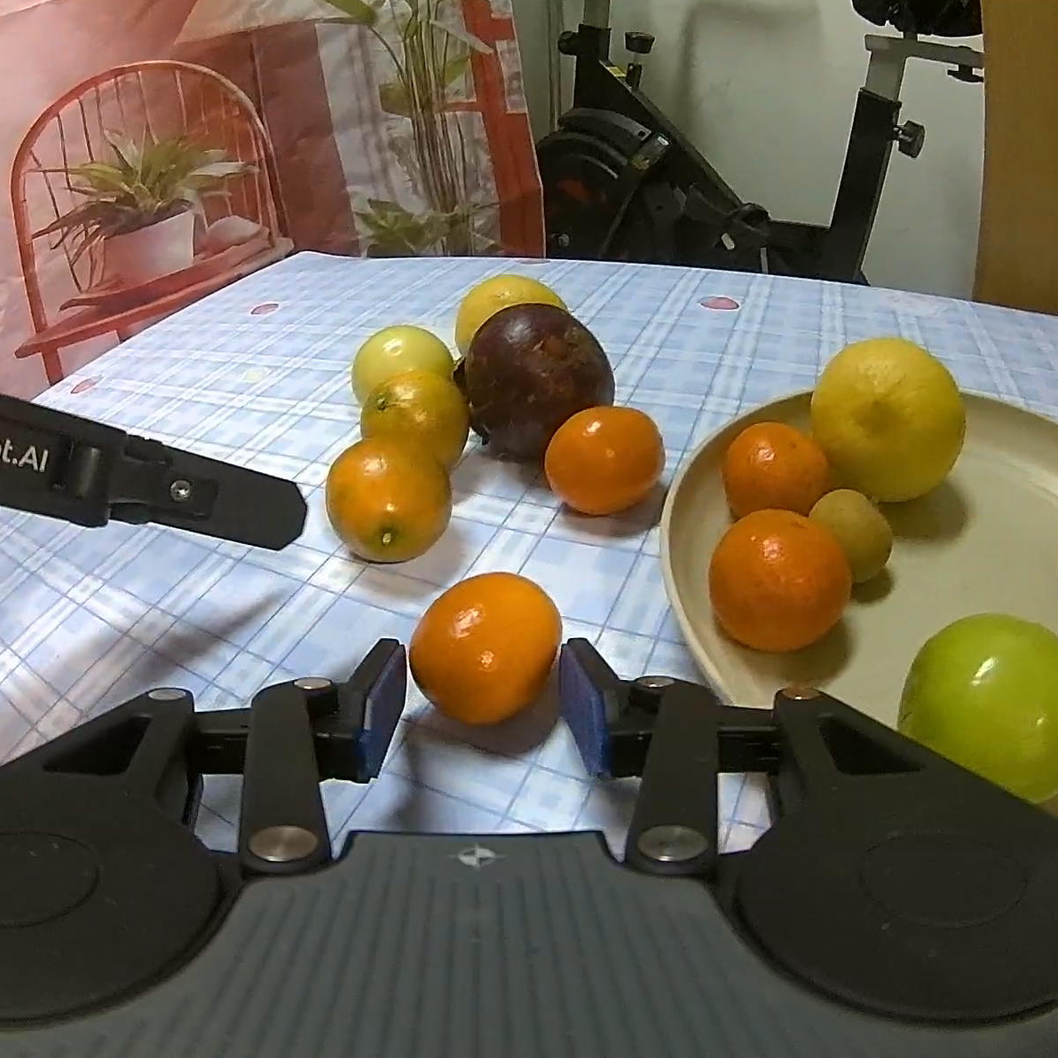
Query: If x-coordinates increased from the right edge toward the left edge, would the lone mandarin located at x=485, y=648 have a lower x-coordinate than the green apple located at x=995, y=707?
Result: no
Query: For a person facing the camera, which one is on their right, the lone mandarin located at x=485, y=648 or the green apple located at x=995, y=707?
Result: the lone mandarin
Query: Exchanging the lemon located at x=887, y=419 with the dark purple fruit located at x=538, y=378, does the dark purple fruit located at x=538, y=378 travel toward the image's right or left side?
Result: right
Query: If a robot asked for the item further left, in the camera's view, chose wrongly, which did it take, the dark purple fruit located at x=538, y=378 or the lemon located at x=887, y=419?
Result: the lemon
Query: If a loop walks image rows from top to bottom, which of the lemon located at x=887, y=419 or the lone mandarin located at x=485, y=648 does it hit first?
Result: the lemon
